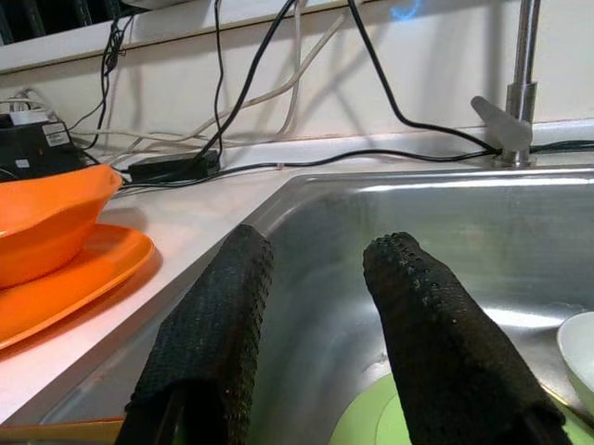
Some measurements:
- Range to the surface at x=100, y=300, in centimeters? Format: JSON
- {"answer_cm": 25.4}
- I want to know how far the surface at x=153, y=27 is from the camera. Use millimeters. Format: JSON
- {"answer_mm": 536}
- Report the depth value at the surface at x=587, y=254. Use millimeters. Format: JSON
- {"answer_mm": 395}
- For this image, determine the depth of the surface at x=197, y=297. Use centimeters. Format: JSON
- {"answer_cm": 6.9}
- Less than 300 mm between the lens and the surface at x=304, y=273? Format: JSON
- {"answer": false}
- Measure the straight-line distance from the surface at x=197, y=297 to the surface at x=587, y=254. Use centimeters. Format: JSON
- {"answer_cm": 46.2}
